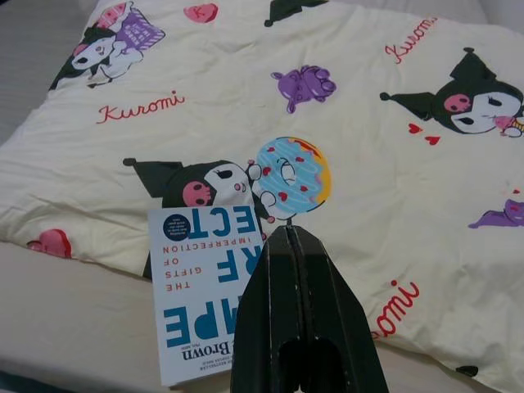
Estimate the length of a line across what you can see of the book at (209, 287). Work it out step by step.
Real size: about 19.4 cm
Endpoints: (203, 206), (216, 373)
Apparent size = sqrt((216 - 203)^2 + (373 - 206)^2) = 168 px
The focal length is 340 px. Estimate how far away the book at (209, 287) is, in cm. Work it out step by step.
Distance from the camera = focal length * real size / apparent size = 340 * 19.4 / 168 = 39.3 cm
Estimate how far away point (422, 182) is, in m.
0.488
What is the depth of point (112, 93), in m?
0.579
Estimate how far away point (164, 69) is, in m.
0.610
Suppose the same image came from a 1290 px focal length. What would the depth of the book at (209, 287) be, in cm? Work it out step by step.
Distance from the camera = focal length * real size / apparent size = 1290 * 19.4 / 168 = 149.0 cm
